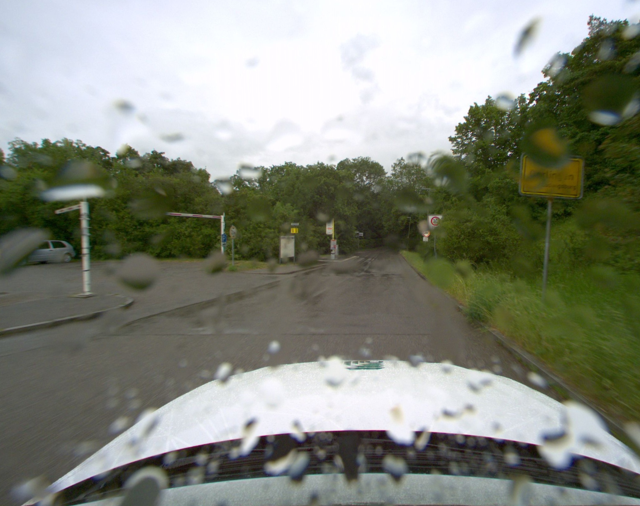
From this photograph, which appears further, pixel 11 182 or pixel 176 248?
pixel 11 182

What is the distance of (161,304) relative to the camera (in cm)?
816

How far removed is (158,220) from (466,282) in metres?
21.7

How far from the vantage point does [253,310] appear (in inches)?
289

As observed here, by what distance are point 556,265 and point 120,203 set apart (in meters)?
25.4

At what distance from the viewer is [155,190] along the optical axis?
22.4 meters

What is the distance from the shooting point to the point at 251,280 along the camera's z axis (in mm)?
12875

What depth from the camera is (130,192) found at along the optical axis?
2312 centimetres

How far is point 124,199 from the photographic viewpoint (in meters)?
23.0

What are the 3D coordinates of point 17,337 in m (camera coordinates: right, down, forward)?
(-4.91, 1.35, 5.67)

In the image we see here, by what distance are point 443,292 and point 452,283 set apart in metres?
0.40

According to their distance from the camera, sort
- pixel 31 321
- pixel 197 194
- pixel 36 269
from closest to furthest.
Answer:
pixel 31 321 → pixel 36 269 → pixel 197 194

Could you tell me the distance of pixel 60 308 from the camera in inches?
280

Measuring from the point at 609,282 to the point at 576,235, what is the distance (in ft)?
11.4

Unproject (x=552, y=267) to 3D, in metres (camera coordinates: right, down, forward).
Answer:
(8.06, 0.49, 9.72)

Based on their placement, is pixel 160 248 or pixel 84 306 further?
pixel 160 248

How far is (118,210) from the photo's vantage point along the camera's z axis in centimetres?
2298

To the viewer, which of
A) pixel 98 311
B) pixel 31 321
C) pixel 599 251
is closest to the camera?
pixel 599 251

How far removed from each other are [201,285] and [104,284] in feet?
9.37

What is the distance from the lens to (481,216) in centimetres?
1064

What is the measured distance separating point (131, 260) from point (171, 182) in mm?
5843

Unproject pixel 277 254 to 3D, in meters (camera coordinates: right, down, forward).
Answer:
(-3.01, 0.11, 23.35)

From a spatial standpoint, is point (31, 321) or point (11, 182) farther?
point (11, 182)
